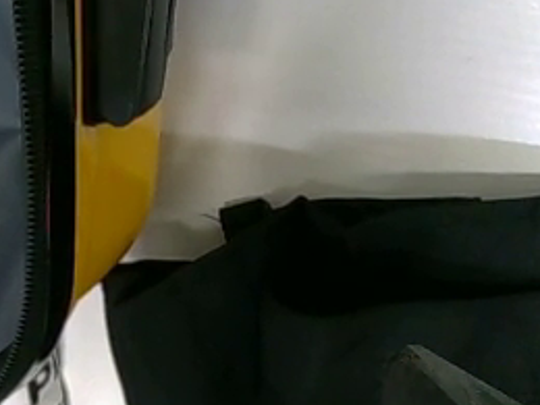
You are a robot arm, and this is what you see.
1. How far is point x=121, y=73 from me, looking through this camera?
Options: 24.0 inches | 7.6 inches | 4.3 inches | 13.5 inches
7.6 inches
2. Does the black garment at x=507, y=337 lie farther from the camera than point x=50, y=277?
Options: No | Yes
Yes
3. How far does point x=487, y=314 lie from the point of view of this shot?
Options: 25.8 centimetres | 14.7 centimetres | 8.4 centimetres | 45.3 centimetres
25.8 centimetres
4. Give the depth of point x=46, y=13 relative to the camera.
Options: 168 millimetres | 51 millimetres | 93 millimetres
168 millimetres
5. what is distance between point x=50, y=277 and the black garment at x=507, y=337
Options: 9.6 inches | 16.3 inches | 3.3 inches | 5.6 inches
5.6 inches
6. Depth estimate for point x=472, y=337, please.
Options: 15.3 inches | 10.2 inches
10.2 inches
